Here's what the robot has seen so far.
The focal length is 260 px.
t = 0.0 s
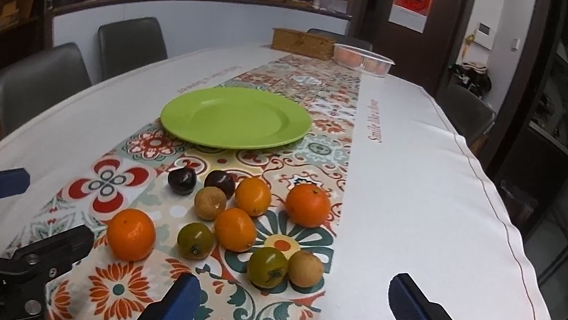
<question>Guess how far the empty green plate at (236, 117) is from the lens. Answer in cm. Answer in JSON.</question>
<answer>{"result_cm": 37.5}</answer>
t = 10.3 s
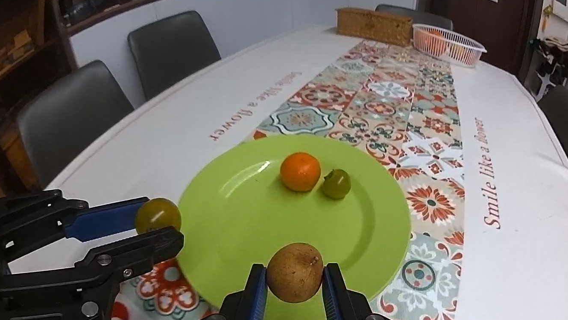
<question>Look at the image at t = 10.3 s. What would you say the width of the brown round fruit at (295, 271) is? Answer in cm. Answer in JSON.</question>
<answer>{"result_cm": 2.5}</answer>
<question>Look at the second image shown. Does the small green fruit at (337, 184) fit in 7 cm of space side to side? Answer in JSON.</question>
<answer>{"result": true}</answer>
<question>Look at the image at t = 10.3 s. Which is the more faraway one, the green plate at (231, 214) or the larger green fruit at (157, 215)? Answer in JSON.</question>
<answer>{"result": "green plate"}</answer>
